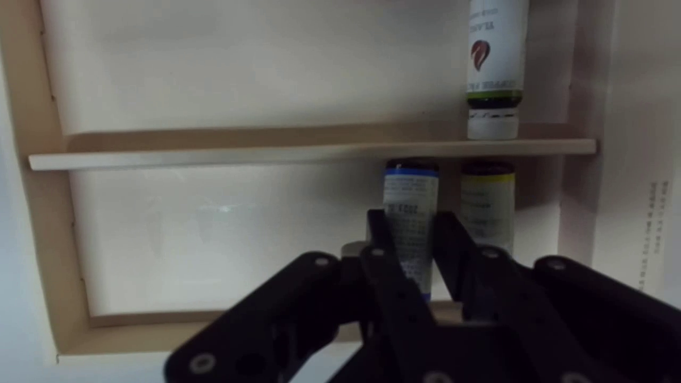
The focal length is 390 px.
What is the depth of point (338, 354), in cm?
20.7
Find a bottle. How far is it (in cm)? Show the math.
Pixel: (497, 20)
Edges: (468, 68), (523, 70)
Span in the image = √((523 - 468)² + (70 - 68)²) = 55 px
Physical span ≈ 2.3 cm
Depth = focal length × physical span / span in the image = 390 × 2.3 / 55 = 16.3 cm
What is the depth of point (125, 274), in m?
0.196
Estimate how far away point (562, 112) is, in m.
0.195
